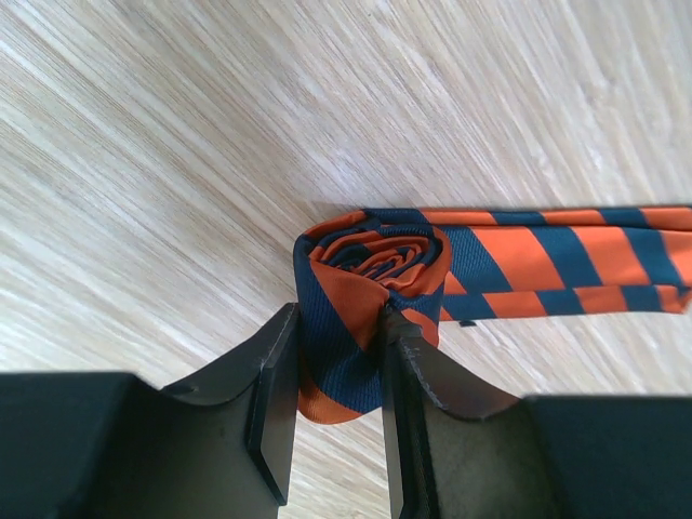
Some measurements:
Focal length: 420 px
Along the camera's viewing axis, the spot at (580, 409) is 3.3 centimetres out.
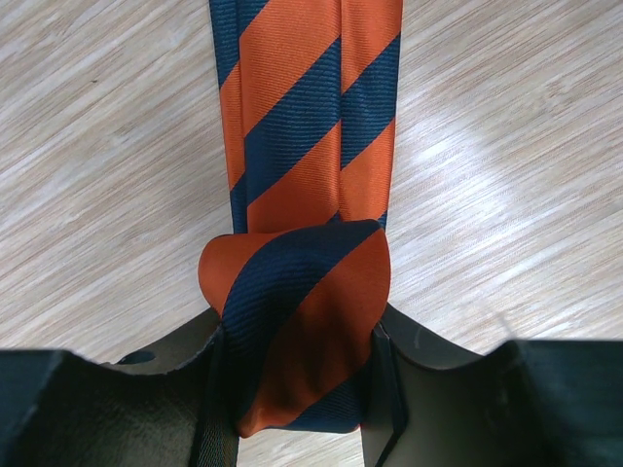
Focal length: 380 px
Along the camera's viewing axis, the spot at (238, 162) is 13.9 centimetres out.
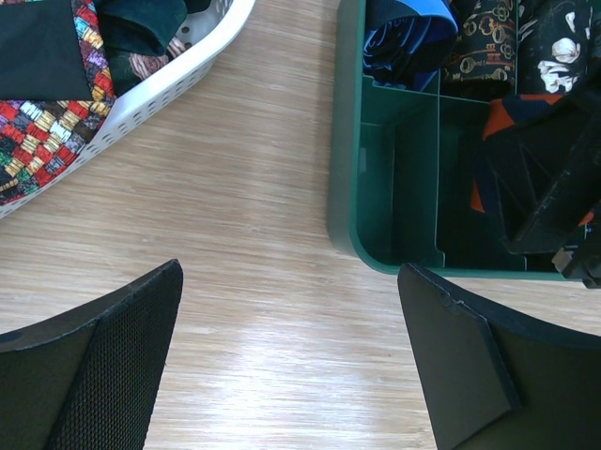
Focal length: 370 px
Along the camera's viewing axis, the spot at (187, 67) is 19.2 centimetres out.
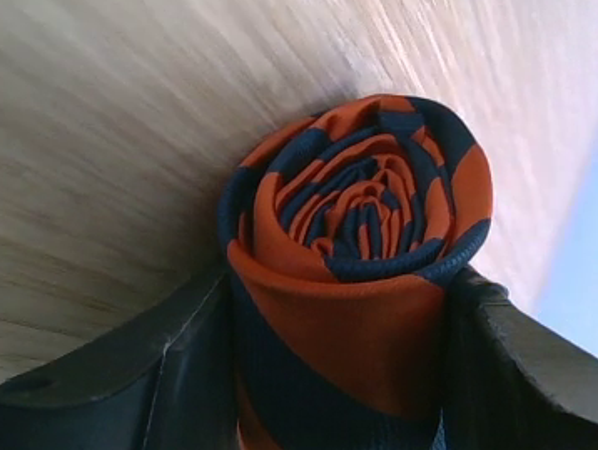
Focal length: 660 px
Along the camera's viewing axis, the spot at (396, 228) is 12.4 centimetres out.
